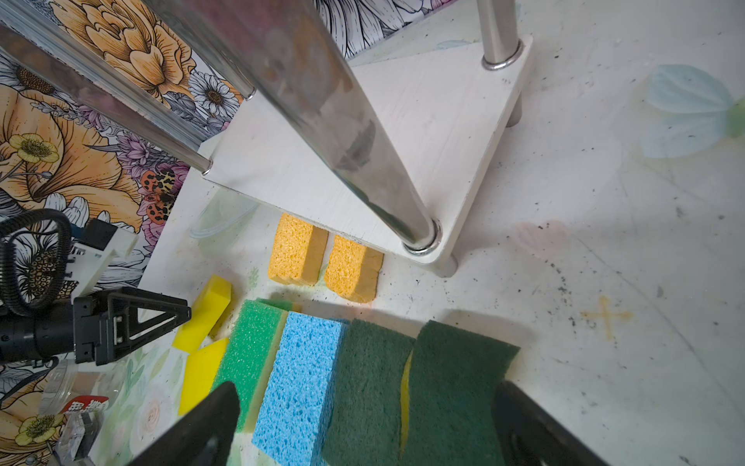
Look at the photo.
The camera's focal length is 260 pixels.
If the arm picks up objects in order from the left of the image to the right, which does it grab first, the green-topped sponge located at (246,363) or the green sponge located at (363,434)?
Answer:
the green-topped sponge
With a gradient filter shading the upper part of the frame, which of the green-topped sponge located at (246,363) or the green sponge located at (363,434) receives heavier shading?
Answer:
the green-topped sponge
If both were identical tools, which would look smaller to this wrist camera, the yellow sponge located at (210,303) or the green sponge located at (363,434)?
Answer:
the yellow sponge
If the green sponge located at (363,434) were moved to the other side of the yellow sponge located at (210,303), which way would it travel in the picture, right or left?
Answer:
left
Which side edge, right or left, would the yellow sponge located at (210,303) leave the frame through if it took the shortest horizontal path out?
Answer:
left
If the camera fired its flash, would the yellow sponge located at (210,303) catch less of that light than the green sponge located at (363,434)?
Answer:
yes
